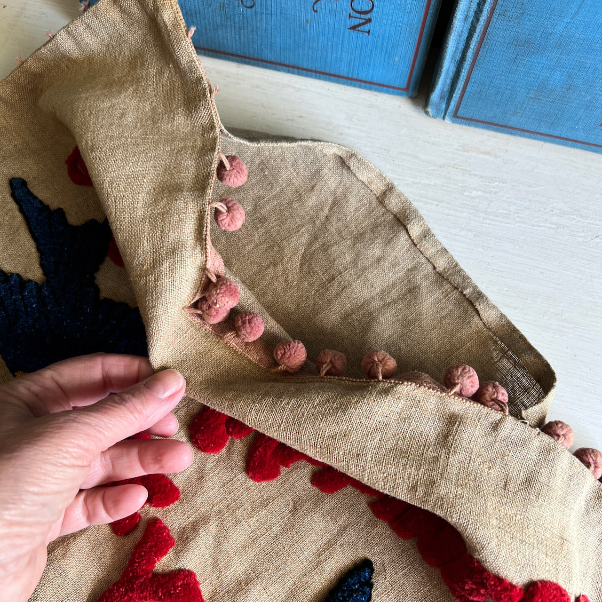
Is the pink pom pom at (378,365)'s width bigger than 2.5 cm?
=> No.
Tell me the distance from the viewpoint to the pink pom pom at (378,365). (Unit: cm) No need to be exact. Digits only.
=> 30
